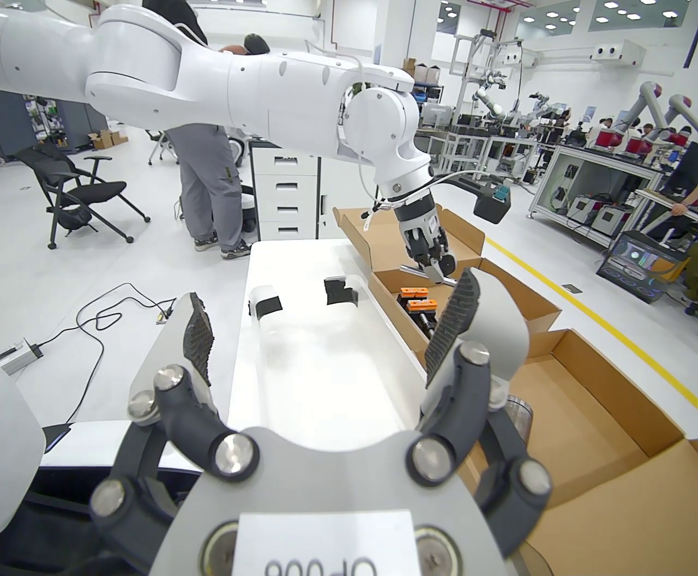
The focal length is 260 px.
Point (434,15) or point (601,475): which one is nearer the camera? point (601,475)
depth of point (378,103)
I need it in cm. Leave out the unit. 28.4
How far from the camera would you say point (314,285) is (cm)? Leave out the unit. 61.6
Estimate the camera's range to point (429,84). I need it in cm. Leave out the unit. 435.9
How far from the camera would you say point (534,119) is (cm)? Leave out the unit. 430.2
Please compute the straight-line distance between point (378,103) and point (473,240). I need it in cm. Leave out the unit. 49.6
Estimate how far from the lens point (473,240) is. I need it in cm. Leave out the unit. 66.6
